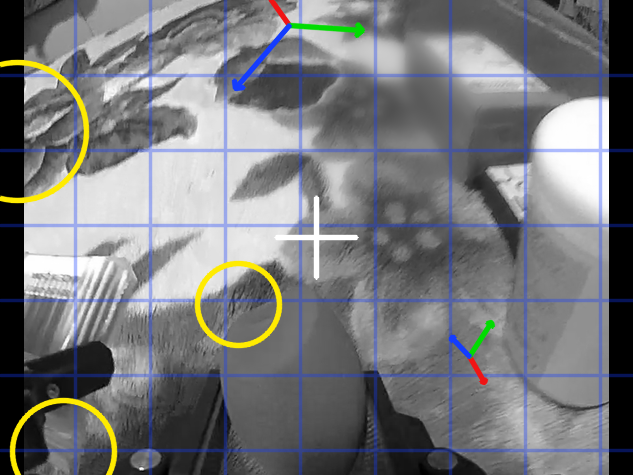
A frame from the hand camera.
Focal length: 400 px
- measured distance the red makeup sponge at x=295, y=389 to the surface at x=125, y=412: 0.233m
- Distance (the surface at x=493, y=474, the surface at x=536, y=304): 0.092m
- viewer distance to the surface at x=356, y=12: 0.592m
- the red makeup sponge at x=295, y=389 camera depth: 0.090m
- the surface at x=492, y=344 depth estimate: 0.226m
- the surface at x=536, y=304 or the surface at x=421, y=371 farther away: the surface at x=421, y=371
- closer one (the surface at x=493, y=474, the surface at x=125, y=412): the surface at x=493, y=474
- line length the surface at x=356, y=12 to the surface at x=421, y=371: 0.583m
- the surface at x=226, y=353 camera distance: 0.103m
